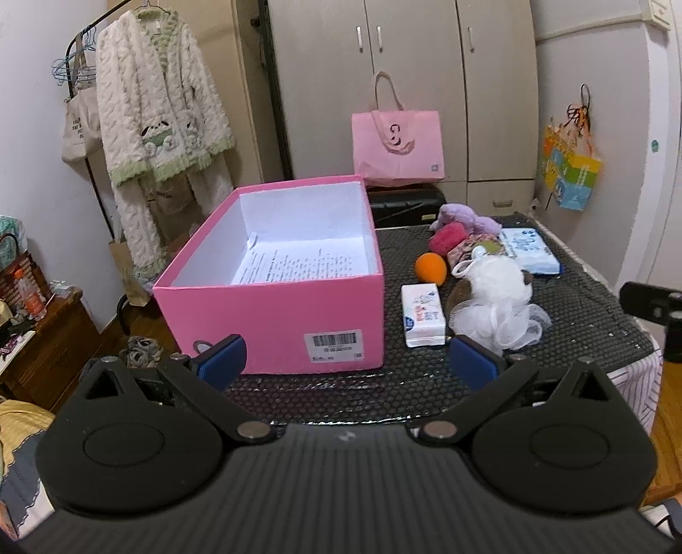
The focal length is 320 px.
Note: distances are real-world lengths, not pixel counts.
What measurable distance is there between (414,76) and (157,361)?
1560mm

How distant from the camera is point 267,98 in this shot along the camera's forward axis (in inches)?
50.20

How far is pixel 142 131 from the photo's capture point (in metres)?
0.775

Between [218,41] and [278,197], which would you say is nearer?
[278,197]

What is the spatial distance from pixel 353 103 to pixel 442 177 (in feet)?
1.391

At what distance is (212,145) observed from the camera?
107.6 cm

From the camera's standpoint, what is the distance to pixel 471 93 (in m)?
1.028

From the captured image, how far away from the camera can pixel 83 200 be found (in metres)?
1.086

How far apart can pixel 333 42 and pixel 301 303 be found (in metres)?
1.076

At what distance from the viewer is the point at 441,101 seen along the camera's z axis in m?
1.051

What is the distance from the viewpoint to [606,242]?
2.445 ft

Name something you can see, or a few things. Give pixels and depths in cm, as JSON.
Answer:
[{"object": "open pink box", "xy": [273, 314], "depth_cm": 26.0}]

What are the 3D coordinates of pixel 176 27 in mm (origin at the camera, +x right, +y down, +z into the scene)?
(-619, -864, 798)

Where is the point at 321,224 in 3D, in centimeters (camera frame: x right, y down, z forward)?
(-3.9, -6.4, 52.0)

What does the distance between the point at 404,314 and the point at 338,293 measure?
0.111 m

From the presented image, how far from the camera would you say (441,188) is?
4.046 ft

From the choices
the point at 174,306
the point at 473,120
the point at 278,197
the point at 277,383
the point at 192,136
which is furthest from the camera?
the point at 473,120

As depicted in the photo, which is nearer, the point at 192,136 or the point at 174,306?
the point at 174,306
